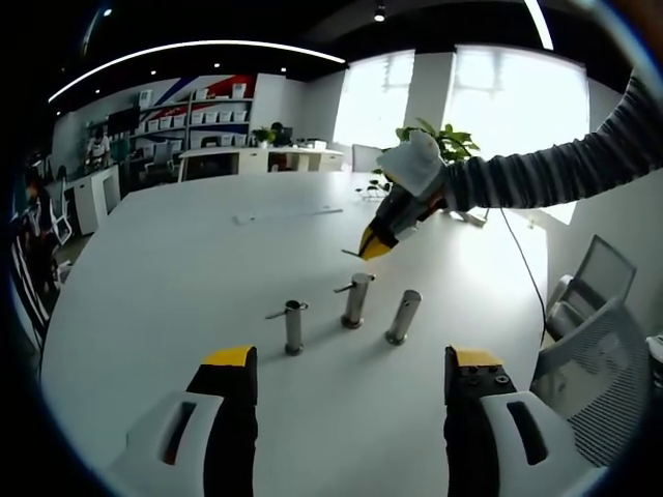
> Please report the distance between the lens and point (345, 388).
17.9 centimetres
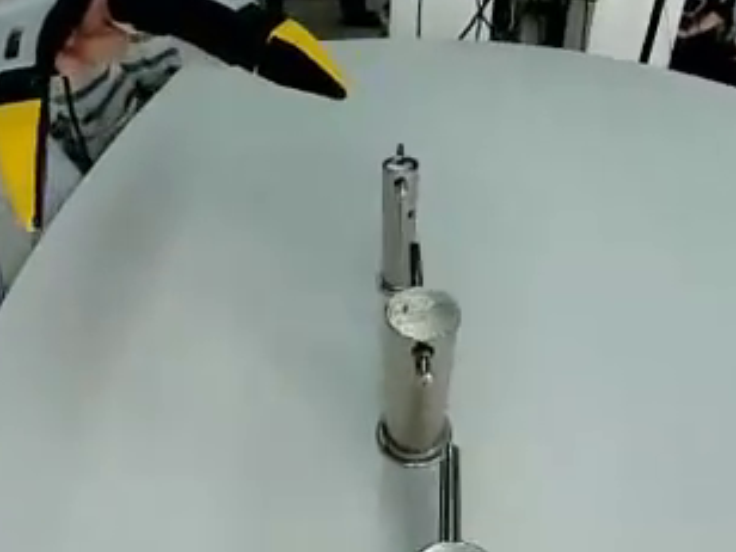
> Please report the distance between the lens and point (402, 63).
47.8 centimetres
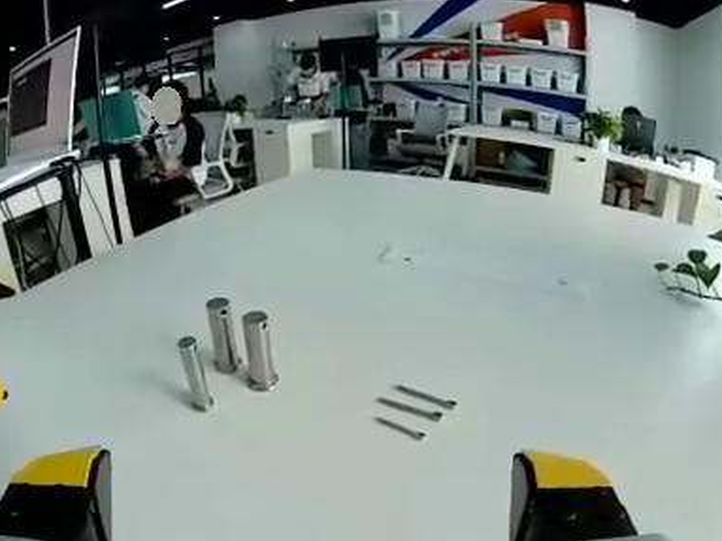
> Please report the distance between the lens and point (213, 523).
19.4 centimetres
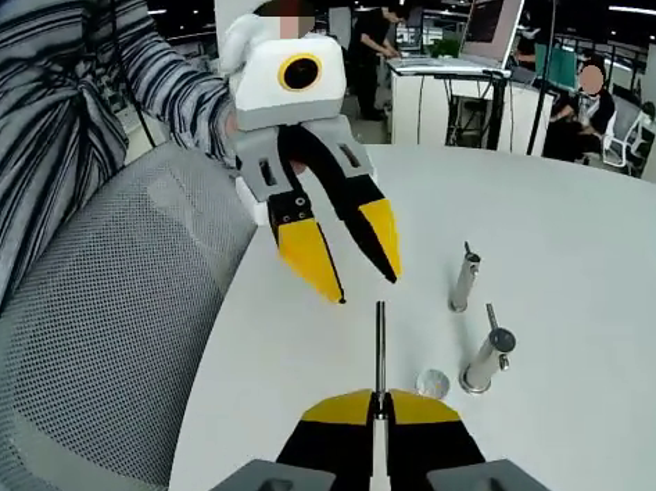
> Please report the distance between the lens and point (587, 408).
14.4 centimetres
